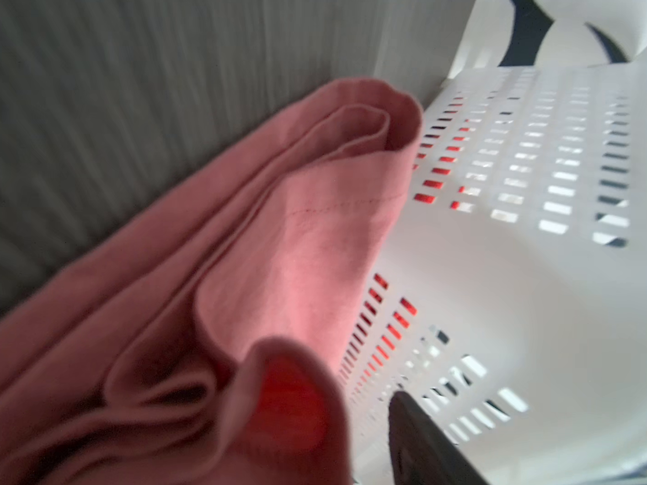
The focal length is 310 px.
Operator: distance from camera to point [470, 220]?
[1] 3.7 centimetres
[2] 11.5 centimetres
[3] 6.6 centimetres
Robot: [2]
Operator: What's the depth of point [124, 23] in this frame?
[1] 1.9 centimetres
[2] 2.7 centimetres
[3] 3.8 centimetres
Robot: [3]
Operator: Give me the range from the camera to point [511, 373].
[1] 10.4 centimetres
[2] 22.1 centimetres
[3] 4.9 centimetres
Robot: [1]
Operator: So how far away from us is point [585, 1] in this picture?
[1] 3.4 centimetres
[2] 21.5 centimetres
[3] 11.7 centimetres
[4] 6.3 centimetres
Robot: [2]
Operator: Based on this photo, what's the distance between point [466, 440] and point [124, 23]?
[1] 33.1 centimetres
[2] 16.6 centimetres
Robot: [2]
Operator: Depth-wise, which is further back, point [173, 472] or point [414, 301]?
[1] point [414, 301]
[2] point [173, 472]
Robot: [1]
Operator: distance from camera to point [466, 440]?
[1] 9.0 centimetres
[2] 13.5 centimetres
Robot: [2]
